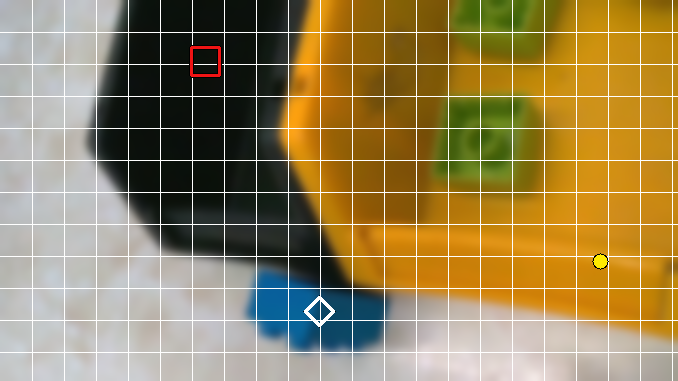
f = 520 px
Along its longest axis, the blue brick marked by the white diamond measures 56 mm.
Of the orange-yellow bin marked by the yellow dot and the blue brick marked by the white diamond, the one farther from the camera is the blue brick.
